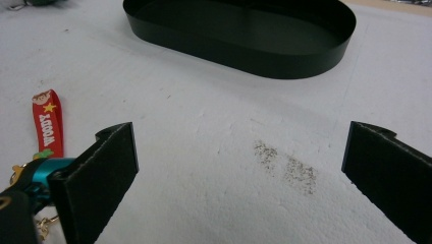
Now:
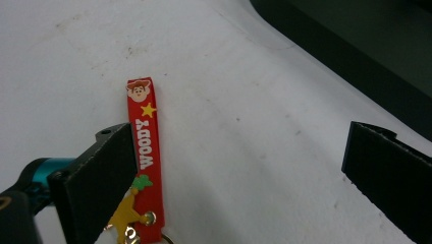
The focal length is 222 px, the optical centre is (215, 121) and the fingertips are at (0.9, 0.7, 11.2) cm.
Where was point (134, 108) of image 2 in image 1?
[38, 109]
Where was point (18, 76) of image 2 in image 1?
out of view
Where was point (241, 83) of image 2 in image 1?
[127, 80]
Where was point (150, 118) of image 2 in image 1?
[51, 112]
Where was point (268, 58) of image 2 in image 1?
[147, 61]
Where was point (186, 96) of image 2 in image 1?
[85, 97]
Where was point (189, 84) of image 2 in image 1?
[87, 90]
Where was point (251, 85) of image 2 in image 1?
[134, 79]
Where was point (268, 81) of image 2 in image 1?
[147, 73]
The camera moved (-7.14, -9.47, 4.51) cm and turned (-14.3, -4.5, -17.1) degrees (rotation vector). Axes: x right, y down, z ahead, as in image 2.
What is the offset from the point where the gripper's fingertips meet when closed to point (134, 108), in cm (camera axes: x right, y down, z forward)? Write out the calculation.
Same point in image 1: (38, 109)
Lens distortion: small
Without the rotation = (38, 109) rotated by (14.3, 4.5, 17.1) degrees = (73, 3)
Shift in y = 3 − 108 = -105 px
Pixels from centre = 3 − 121 = -118 px
Depth = (focal length × move down − pixels from centre × move ahead) ÷ shift = (222 × (-9.47) − (-118) × 4.51) ÷ (-105) = (-2102.34 − (-532.18)) ÷ (-105) = -1570.16 ÷ (-105) = 15.0 cm
Right of the camera = (x − centre x) × depth ÷ focal length = (134 − 215) × 15.0 ÷ 222 = -5.5 cm
Down from the camera = (y − centre y) × depth ÷ focal length = (108 − 121) × 15.0 ÷ 222 = -0.9 cm
From the fingertips = (right, down, depth) − fingertips = (-5.5, -0.9, 15.0) − (0.9, 0.7, 11.2) = (-6.4, -1.6, 3.8) cm
Is that point where the fingertips would close? no
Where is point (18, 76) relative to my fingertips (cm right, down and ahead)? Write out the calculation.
Same point in image 1: out of view, so can't triangulate
Depth by eye ≈ 17.2 cm
Right of the camera = (x − centre x) × depth ÷ focal length = (18 − 215) × 17.2 ÷ 222 = -15.3 cm
Down from the camera = (y − centre y) × depth ÷ focal length = (76 − 121) × 17.2 ÷ 222 = -3.5 cm
From the fingertips = (right, down, depth) − fingertips = (-15.3, -3.5, 17.2) − (0.9, 0.7, 11.2) = (-16.2, -4.2, 6.0) cm
Is that point where the fingertips would close? no
